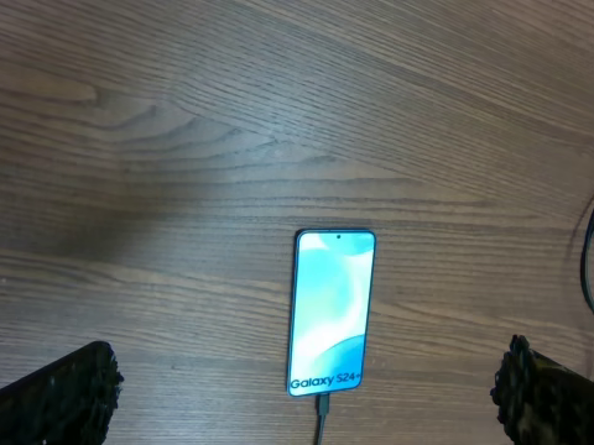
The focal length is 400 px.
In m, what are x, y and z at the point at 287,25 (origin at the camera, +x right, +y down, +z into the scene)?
(-0.007, -0.155, 0.316)

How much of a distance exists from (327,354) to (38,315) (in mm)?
236

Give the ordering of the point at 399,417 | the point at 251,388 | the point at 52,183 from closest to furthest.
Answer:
1. the point at 52,183
2. the point at 251,388
3. the point at 399,417

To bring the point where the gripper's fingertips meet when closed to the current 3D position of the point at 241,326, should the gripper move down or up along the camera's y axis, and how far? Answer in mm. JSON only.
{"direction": "down", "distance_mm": 57}

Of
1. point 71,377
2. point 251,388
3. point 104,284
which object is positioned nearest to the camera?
point 71,377

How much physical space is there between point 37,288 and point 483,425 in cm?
49.1

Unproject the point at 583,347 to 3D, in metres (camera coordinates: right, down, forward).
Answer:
(0.374, 0.164, 0.503)

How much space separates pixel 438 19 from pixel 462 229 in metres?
0.201

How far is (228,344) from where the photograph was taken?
1.152ft

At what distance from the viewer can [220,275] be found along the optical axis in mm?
337

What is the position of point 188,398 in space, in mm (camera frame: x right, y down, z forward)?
(-93, 152, 350)

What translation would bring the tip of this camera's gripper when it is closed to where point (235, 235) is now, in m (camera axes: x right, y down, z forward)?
(-0.054, -0.023, 0.239)

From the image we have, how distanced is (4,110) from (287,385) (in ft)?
1.006

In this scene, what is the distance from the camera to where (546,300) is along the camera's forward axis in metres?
0.465

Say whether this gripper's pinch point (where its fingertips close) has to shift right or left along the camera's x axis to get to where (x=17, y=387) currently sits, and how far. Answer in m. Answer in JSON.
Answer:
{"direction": "left", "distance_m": 0.052}

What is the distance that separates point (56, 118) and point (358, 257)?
257 mm

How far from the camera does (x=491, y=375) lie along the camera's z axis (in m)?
0.459

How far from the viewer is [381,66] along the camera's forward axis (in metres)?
0.346

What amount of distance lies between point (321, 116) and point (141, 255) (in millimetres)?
182

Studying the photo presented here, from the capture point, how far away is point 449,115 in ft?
1.234

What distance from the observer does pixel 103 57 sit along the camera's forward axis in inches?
11.14

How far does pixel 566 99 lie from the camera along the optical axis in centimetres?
41.7

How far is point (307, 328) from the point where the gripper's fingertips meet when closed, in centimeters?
27.5

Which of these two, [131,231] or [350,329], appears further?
[350,329]

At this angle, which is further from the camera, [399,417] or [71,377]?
[399,417]

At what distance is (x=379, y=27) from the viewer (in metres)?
0.339
